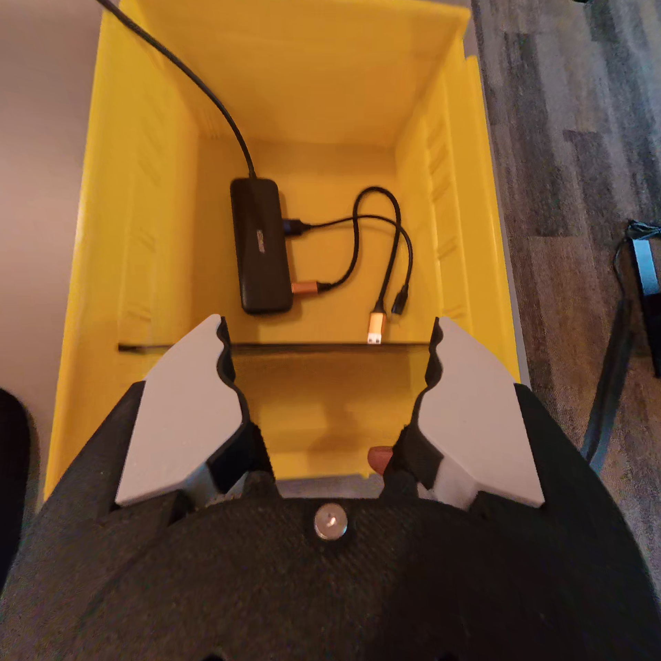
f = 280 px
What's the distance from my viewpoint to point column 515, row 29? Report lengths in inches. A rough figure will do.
50 inches
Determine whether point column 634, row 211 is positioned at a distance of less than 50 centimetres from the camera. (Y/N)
N
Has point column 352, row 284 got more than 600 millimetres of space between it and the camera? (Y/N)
N
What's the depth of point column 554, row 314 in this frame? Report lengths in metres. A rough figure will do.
1.06 metres
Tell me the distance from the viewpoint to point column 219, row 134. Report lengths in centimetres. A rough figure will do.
25 centimetres
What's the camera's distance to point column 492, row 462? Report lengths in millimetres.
64 millimetres
